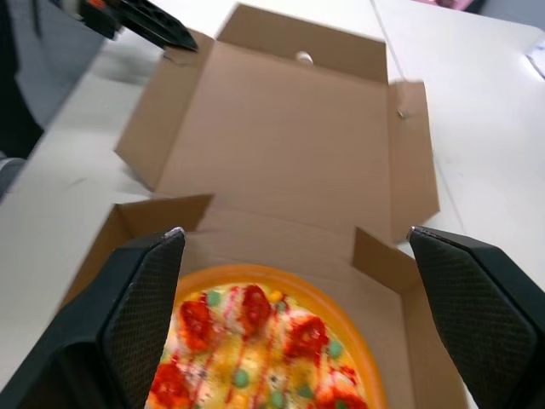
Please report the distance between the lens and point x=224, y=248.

about 10 inches

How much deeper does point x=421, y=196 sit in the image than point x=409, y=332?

about 2 inches

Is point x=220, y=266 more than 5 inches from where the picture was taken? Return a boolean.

true

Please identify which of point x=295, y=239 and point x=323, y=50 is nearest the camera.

point x=295, y=239

